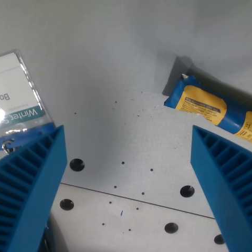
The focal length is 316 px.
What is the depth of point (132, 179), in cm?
39.3
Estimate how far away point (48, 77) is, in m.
0.336
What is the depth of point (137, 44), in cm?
32.2
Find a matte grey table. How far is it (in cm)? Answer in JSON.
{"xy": [118, 79], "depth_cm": 33.7}
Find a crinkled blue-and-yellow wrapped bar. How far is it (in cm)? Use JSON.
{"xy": [231, 118], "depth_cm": 32.2}
